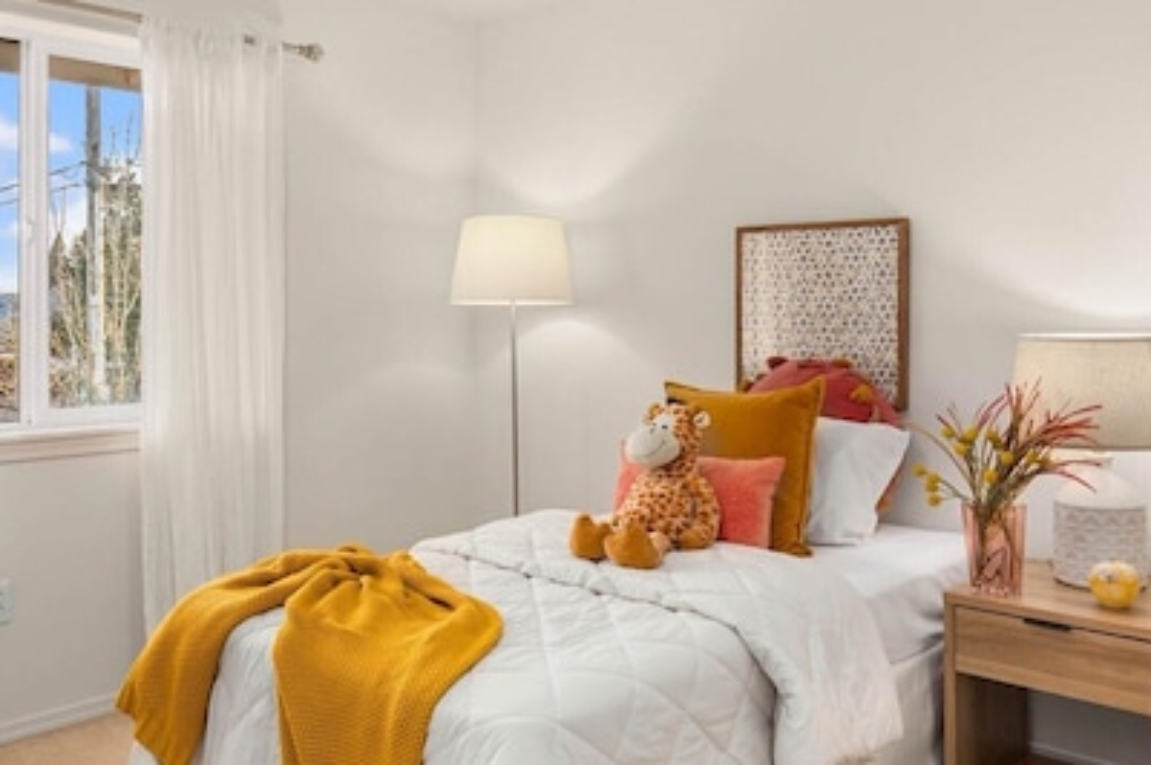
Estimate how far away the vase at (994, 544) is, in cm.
281.1
